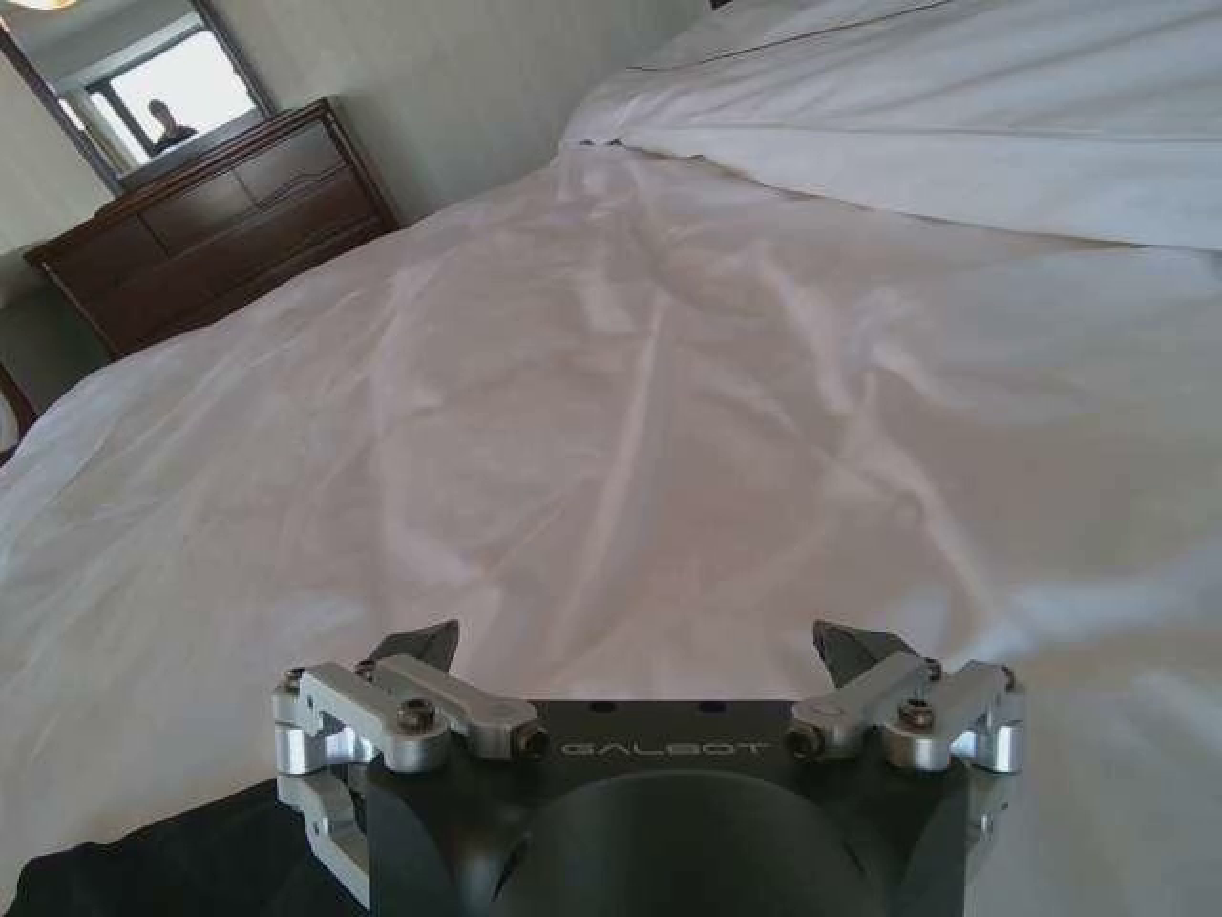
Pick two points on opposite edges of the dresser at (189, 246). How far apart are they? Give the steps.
Real size: about 110.9 cm
Edges: (75, 305), (360, 159)
Apparent size = sqrt((360 - 75)^2 + (305 - 159)^2) = 320 px
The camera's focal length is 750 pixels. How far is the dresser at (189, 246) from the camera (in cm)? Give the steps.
Depth = focal length * real size / apparent size = 750 * 110.9 / 320 = 259.9 cm
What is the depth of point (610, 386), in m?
0.494
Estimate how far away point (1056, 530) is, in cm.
25.6
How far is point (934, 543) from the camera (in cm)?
27.4
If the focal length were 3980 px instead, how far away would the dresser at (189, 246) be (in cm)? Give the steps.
Depth = focal length * real size / apparent size = 3980 * 110.9 / 320 = 1379.3 cm
